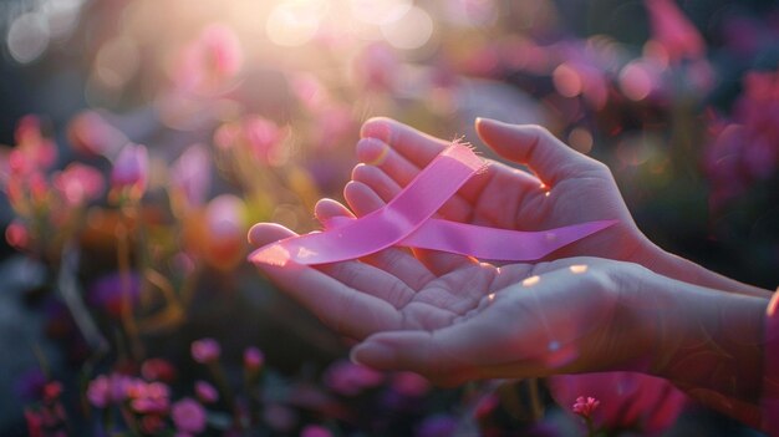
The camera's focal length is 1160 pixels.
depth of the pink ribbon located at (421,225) about 508 millimetres
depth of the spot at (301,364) about 677 millimetres
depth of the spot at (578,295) about 422 millimetres
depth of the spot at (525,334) about 411 millimetres
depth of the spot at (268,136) about 674 millimetres
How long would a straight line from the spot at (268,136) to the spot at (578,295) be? about 297 millimetres
